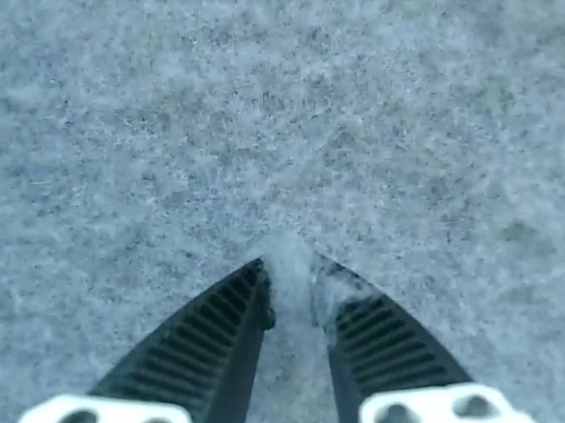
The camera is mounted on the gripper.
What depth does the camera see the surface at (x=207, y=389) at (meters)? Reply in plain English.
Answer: The surface at (x=207, y=389) appears at a camera distance of 0.087 m.
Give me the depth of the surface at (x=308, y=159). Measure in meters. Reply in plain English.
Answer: From where the picture was taken, the surface at (x=308, y=159) is about 0.133 m away.
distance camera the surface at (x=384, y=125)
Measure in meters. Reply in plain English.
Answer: The range from the camera to the surface at (x=384, y=125) is 0.132 m.
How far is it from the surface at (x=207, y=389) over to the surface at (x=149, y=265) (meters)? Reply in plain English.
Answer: The segment joining the surface at (x=207, y=389) and the surface at (x=149, y=265) has a length of 0.057 m.
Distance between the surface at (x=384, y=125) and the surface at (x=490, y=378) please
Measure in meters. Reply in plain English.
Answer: The surface at (x=384, y=125) and the surface at (x=490, y=378) sit about 0.073 m from each other.
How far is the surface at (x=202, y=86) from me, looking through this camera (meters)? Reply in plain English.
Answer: Relative to the camera, the surface at (x=202, y=86) sits at a depth of 0.138 m.
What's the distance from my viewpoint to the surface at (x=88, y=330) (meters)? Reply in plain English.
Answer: The z-distance from the camera to the surface at (x=88, y=330) is 0.137 m.
